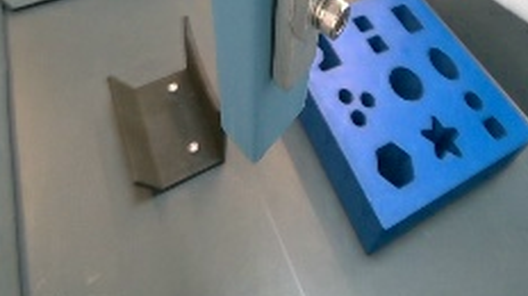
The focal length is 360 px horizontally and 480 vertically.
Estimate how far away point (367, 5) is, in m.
0.505
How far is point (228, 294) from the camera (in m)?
0.351
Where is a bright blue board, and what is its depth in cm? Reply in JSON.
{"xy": [399, 117], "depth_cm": 41.0}
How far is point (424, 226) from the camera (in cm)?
40.1
